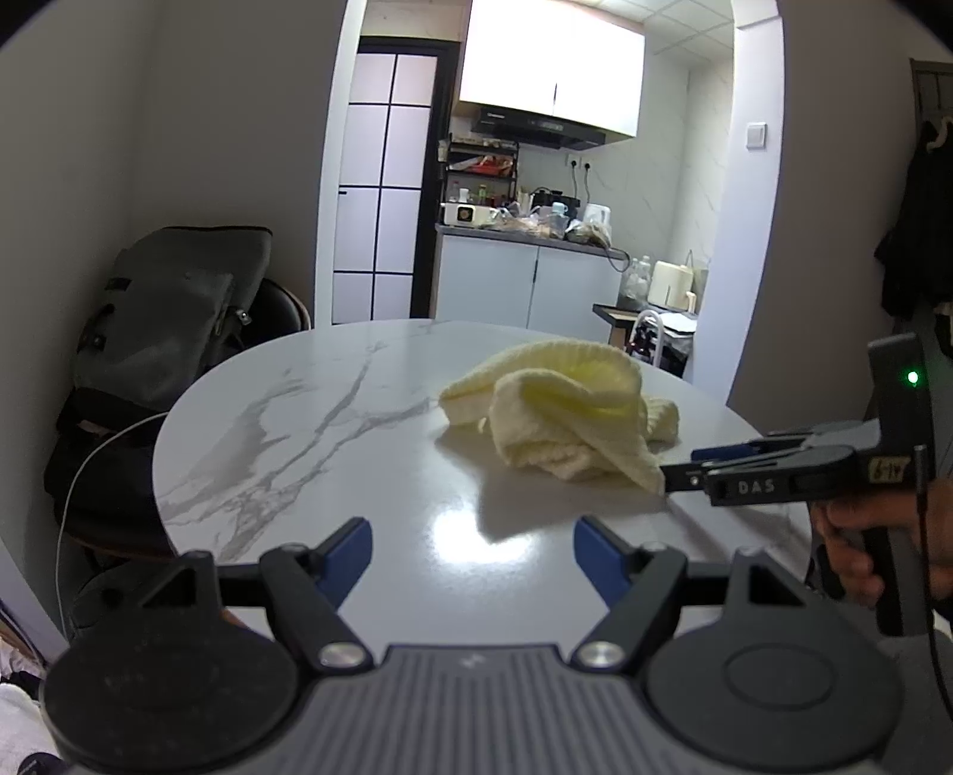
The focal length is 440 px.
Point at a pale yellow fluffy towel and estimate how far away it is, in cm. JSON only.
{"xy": [564, 407], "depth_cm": 27.7}
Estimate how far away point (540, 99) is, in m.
1.795
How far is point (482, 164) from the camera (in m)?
2.201
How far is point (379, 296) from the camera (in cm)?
262.3
